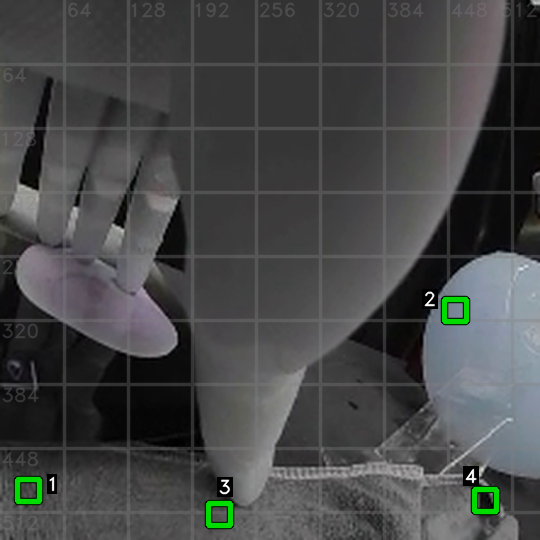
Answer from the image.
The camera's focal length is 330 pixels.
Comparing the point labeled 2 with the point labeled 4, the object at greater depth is the point labeled 2.
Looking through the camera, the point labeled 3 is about 9 centimetres away.
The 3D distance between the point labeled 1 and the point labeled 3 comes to 6 centimetres.
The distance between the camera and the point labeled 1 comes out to 6 centimetres.
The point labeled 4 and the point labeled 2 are 17 centimetres apart.
